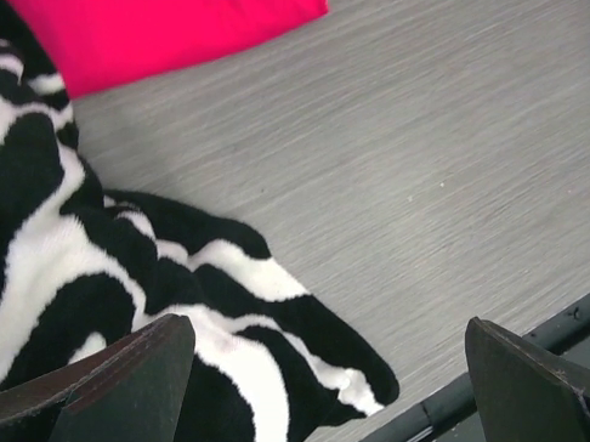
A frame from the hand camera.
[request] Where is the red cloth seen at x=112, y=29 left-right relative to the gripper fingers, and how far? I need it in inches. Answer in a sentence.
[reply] Seen from the wrist camera, the red cloth seen at x=112, y=29 is offset from the fingertips by 5.9 inches left.
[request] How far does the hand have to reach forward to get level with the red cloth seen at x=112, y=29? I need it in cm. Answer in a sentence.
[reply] Moving straight along its axis, the tool tip reaches the level of the red cloth seen at x=112, y=29 after 25.1 centimeters.
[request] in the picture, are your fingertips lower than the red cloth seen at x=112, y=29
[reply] Yes.
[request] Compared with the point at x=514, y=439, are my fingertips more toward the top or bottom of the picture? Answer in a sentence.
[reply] The fingertips are nearer the top of the picture than the point at x=514, y=439.
